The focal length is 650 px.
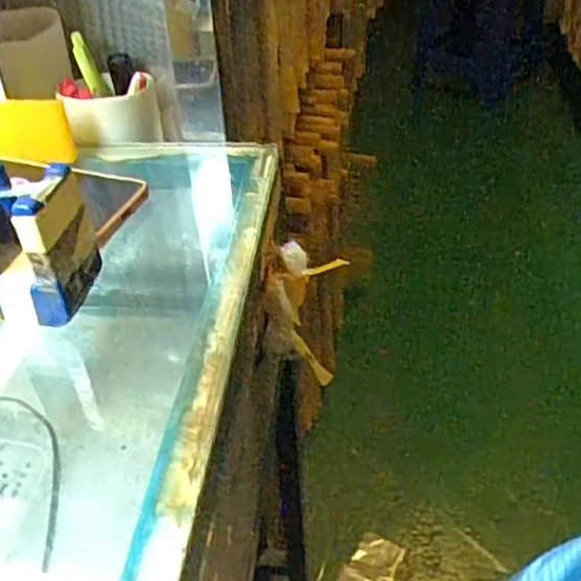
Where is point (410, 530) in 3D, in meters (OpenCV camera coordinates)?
(0.196, 0.392, 1.084)

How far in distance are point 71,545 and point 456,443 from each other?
878 millimetres

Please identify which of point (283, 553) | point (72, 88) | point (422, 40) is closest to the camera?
point (72, 88)

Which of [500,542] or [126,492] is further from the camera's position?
[500,542]

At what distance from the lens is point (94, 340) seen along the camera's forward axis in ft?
1.922

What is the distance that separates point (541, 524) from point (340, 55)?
0.982 metres

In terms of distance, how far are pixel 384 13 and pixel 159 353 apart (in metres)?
0.771

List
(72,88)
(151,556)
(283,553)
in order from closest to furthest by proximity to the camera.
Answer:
(151,556)
(72,88)
(283,553)

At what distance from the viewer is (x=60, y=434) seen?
51.2cm

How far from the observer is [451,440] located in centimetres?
119.4

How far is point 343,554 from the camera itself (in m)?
1.052

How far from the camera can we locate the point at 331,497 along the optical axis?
110.5cm

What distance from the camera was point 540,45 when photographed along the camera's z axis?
2100mm

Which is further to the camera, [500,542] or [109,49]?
[500,542]

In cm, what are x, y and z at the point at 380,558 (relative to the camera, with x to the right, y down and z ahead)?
(14.1, 42.3, 104.9)

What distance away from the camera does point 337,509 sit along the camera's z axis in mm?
1092

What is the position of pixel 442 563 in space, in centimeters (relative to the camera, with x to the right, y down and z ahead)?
(23.8, 42.8, 104.5)

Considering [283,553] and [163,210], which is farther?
[283,553]

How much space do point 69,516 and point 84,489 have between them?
0.022 m

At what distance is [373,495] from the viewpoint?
1126 mm

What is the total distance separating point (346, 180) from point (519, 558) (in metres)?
0.725

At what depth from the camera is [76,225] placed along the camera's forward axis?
350 mm

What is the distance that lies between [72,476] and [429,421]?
2.786ft
